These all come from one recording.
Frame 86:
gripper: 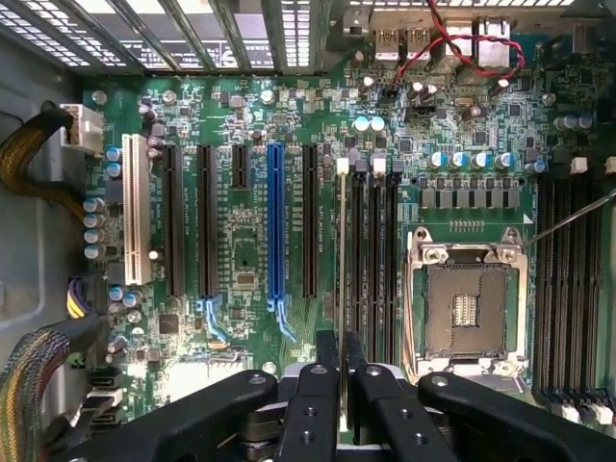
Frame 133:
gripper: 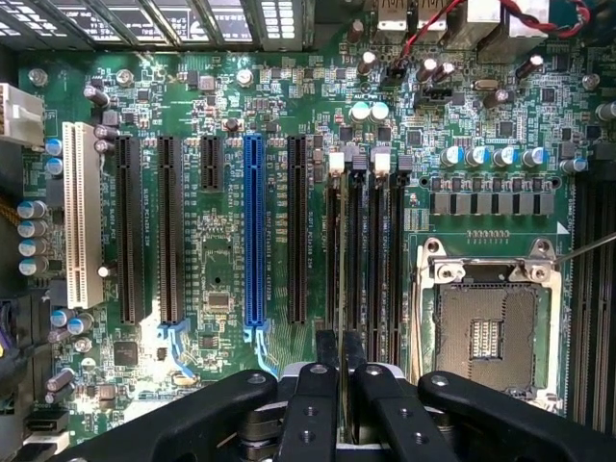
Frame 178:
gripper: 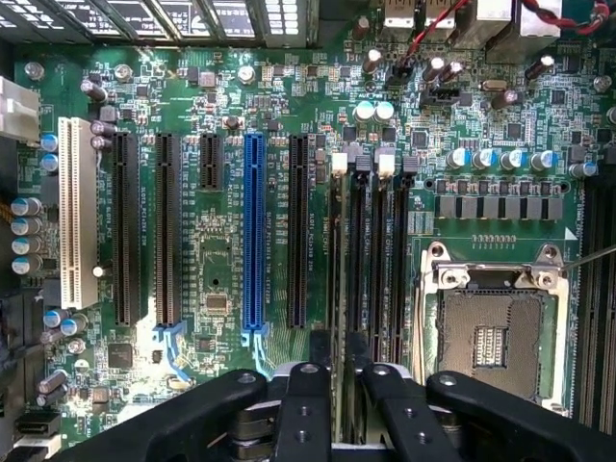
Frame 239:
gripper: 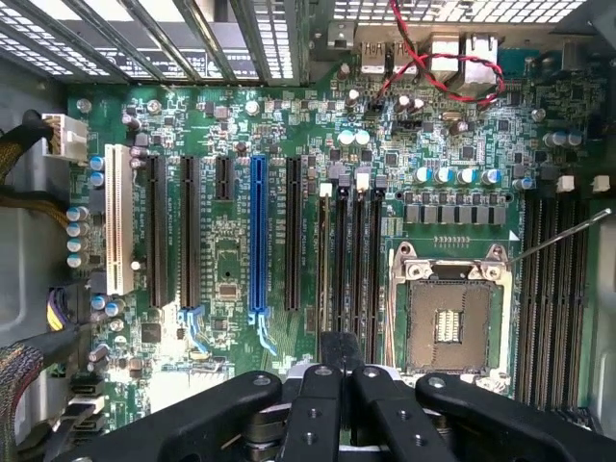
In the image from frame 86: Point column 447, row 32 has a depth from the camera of 19.6 cm.
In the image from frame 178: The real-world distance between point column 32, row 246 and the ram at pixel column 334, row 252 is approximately 14.1 cm.
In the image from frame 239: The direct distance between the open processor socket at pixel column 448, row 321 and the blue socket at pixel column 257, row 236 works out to 12.7 cm.
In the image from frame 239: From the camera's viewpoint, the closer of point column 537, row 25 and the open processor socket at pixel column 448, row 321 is point column 537, row 25.
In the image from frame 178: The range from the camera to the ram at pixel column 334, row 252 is 18.0 cm.
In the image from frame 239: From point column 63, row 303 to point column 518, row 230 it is 26.4 cm.
